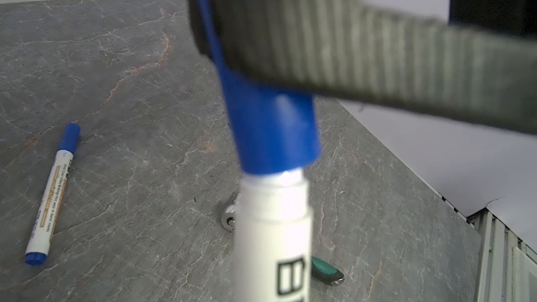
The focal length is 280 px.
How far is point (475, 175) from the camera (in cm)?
53.8
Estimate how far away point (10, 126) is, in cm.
27.5
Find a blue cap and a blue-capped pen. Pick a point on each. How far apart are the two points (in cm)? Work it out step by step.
Blue cap: pixel (70, 138), depth ≈ 28.0 cm
Blue-capped pen: pixel (37, 248), depth ≈ 21.8 cm
Difference across the image ≈ 9.1 cm
Depth difference = 28.0 - 21.8 = 6.2 cm
Distance = sqrt(difference across the image^2 + depth difference^2) = sqrt(9.1^2 + 6.2^2) = 11.0 cm
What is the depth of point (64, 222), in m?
0.248
